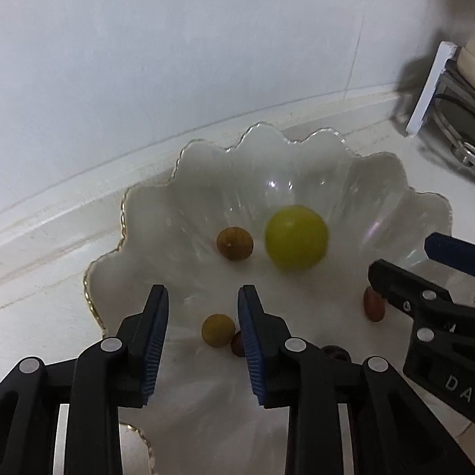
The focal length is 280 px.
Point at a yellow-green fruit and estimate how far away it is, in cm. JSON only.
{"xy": [297, 234], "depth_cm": 18.2}
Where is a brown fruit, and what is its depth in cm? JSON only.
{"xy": [373, 303], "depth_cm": 17.6}
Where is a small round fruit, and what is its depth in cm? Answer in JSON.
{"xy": [217, 330], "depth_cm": 16.9}
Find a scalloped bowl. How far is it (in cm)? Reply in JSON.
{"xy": [214, 445], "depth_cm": 12.2}
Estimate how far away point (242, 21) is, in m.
0.169
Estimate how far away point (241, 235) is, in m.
0.207
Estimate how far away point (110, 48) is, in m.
0.146
